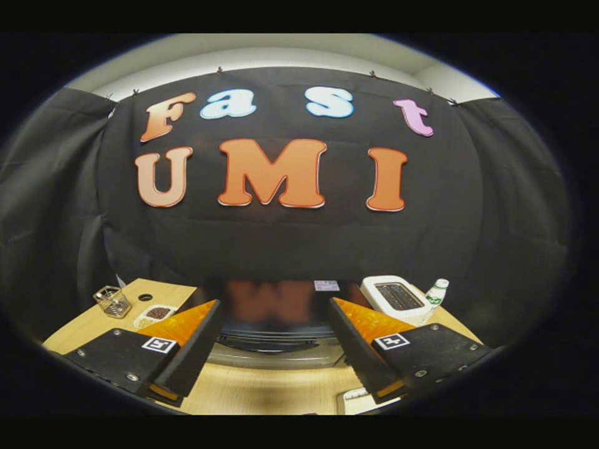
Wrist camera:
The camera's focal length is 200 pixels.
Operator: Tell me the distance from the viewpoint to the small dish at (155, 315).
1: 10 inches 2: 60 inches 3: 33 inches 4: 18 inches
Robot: 4
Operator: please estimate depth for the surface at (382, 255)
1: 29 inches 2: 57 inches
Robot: 1
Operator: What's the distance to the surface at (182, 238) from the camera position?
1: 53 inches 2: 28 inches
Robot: 2
